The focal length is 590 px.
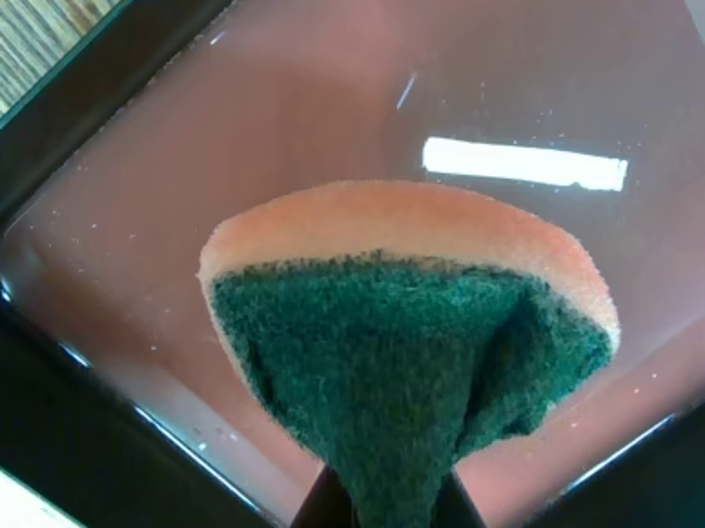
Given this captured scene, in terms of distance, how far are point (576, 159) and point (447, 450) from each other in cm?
10.8

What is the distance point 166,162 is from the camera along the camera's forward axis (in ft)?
0.492

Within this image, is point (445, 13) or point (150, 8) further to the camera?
point (445, 13)

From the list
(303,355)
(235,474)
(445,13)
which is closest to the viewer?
(303,355)

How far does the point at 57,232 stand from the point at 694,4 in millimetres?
170

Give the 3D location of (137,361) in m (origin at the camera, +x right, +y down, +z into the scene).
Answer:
(-0.060, 0.027, 0.168)

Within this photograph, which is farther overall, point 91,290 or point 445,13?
point 91,290

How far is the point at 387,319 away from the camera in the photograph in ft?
0.222

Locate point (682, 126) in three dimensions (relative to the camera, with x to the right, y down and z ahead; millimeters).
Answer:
(87, -36, 151)

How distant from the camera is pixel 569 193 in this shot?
0.156 metres

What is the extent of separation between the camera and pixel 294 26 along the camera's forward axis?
0.140 m

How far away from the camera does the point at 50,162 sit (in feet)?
0.472

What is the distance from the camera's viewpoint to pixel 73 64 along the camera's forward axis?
0.111m

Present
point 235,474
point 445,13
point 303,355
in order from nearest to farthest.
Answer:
point 303,355
point 445,13
point 235,474

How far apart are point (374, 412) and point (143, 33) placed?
9.3 centimetres

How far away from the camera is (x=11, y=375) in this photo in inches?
5.93

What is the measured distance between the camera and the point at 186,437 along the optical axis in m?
0.178

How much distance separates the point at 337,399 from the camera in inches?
2.80

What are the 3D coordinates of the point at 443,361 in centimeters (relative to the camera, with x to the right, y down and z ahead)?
(1.1, 1.2, 7.0)

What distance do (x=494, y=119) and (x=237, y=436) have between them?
0.382ft

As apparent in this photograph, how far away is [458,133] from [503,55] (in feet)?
0.072

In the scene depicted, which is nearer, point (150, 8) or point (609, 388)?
point (150, 8)

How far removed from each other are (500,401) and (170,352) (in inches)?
4.55
